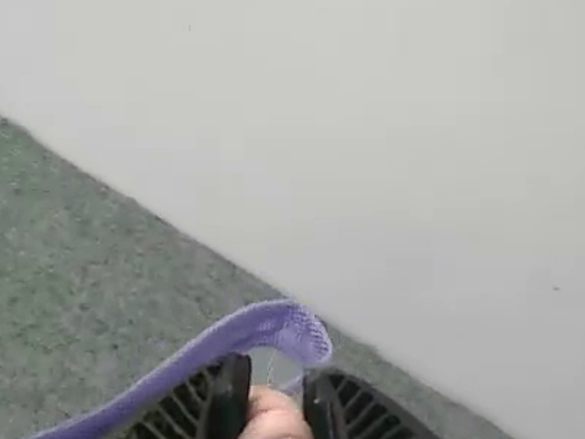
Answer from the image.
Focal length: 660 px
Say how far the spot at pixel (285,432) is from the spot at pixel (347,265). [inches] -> 14.9
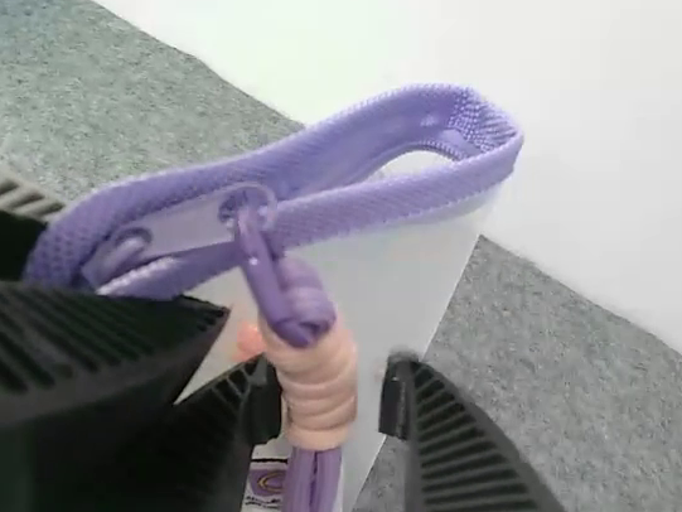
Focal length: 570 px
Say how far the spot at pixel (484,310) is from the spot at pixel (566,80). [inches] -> 6.3
